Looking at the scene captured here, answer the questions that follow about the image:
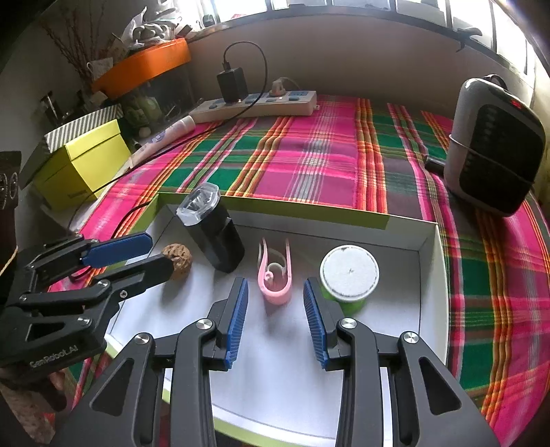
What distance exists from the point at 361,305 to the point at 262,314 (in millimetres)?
66

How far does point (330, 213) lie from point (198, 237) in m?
0.088

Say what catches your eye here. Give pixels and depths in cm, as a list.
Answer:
- power strip [283,106]: 31.1 cm
- black bike light [213,230]: 12.3 cm
- shallow green-edged box [405,220]: 12.2 cm
- white lid [349,271]: 11.1 cm
- pink clip [275,275]: 13.7 cm
- pink-and-green plaid cloth [326,161]: 22.5 cm

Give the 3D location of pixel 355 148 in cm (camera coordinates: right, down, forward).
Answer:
(10.2, -10.3, 23.6)

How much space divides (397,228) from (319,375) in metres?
0.110

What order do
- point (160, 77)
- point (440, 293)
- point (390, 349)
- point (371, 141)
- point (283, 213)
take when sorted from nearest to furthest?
point (390, 349), point (440, 293), point (283, 213), point (371, 141), point (160, 77)

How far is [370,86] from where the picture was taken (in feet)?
1.156

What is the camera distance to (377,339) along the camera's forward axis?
0.071m

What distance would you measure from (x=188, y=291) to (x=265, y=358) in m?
0.080

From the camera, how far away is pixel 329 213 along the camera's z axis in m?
0.140

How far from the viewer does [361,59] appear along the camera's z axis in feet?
1.019

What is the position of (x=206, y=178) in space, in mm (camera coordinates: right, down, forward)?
(-82, -63, 243)

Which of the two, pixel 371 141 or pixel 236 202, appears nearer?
pixel 236 202

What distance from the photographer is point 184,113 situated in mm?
458

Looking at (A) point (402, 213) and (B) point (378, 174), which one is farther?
(B) point (378, 174)

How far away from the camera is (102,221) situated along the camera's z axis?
0.244 meters

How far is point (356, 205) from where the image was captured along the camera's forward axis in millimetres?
180

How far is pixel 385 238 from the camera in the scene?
0.460 feet
